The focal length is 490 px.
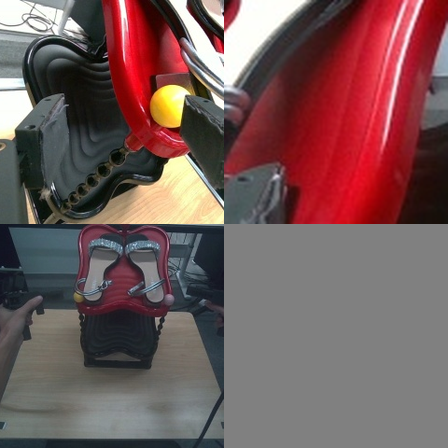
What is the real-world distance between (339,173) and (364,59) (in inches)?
1.96

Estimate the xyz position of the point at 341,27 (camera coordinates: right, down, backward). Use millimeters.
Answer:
(3, -37, -226)

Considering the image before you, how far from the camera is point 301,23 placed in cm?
21.0

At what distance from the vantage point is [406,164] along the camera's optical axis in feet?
0.581

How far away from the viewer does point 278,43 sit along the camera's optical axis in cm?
20.5

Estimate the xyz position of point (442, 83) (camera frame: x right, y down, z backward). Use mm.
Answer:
(451, -115, -2077)

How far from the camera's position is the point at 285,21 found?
210mm

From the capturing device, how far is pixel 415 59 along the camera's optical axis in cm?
18.7

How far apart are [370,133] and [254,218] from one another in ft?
0.332

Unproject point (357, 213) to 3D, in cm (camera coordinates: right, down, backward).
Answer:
(0.7, 3.6, -16.8)

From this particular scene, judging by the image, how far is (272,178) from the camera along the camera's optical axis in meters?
0.099

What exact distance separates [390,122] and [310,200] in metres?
0.043

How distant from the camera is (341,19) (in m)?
0.229

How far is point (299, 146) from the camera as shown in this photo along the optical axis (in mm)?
207

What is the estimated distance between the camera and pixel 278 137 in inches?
8.59

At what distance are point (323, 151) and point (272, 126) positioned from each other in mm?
40

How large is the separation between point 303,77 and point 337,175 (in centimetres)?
6.2

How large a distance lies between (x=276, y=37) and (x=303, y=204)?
0.070 m
